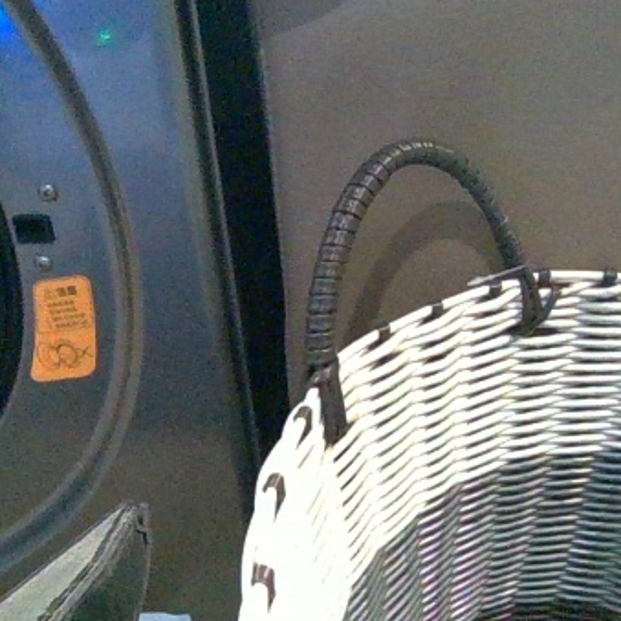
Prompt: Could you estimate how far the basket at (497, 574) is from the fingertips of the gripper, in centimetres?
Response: 40.4 centimeters

